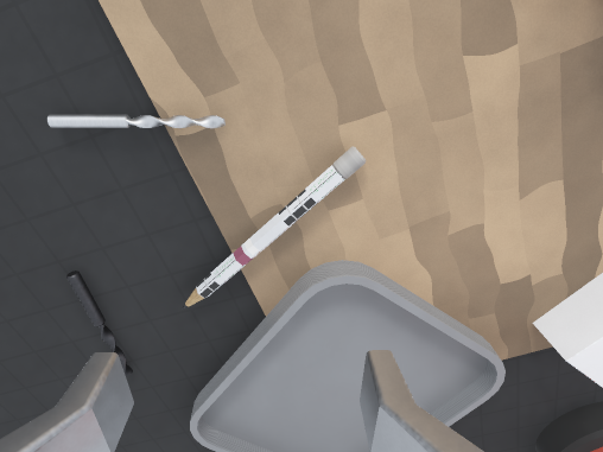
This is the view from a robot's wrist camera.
Operator: What is the depth value of the pencil at column 279, row 223 (centimetres)? Tell me briefly.
Robot: Looks like 19.2 centimeters.
Operator: what depth is the spot at pixel column 507, row 217 at
[centimetres] Answer in a sentence.
Robot: It's roughly 21.1 centimeters from the lens.
Operator: Verify: the spot at pixel column 367, row 151 has smaller depth from the camera than the spot at pixel column 572, row 352. Reply YES or NO.
Robot: YES
Operator: Which has the larger distance to the camera, the spot at pixel column 461, row 401 or the spot at pixel column 401, row 137? Answer in a sentence.
Robot: The spot at pixel column 461, row 401 is further.
Operator: Is it the case that the spot at pixel column 273, row 21 is closer to the camera than the tray at column 322, row 375? Reply YES or NO.
Robot: YES
Operator: So how far away from us is the spot at pixel column 21, row 24 in this picture (centimetres)? Tell me briefly.
Robot: 15.5 centimeters, roughly.
